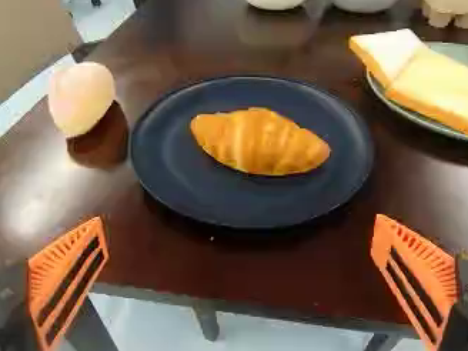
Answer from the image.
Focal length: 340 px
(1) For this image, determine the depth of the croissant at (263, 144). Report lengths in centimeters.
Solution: 31.9
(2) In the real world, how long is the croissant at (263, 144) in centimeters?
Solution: 12.7
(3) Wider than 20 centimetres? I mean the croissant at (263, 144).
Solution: No.
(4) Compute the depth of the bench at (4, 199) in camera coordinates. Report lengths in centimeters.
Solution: 31.9
